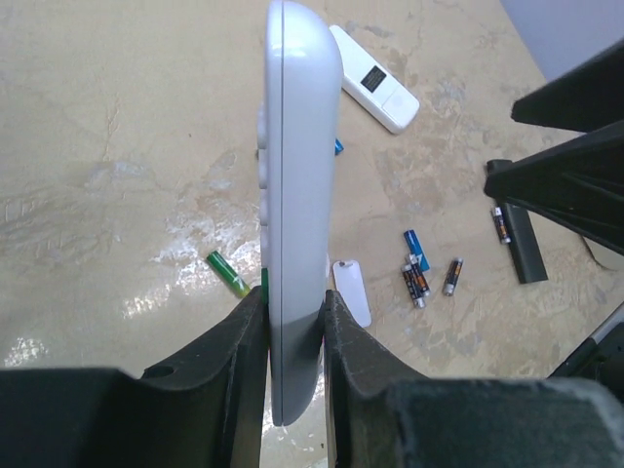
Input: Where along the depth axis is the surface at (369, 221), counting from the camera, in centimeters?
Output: roughly 37.1 centimeters
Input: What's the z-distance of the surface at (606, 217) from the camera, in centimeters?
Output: roughly 17.2 centimeters
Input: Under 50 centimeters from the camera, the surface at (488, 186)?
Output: yes
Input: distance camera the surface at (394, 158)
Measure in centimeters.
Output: roughly 40.9 centimeters
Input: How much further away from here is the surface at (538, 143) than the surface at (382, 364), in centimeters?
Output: roughly 44.6 centimeters
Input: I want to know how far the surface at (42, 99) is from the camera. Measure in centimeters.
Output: roughly 28.4 centimeters
